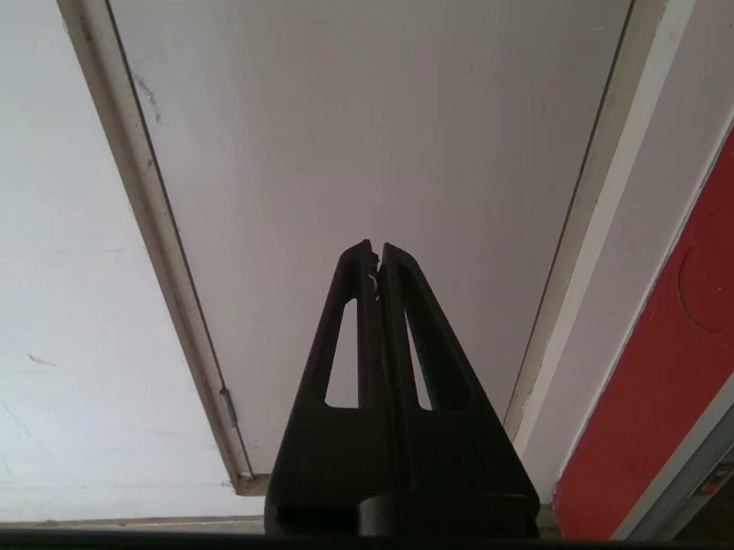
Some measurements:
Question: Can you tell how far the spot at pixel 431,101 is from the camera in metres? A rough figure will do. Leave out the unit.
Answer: 0.52

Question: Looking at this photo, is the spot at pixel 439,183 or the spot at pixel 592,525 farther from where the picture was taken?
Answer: spot at pixel 592,525

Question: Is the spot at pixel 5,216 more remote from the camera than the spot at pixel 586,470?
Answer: No.

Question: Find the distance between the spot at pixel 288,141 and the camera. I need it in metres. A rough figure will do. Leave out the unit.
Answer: 0.55

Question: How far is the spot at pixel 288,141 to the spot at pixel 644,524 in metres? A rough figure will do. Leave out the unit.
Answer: 0.79

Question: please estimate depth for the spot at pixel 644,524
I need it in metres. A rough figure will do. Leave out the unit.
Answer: 0.79

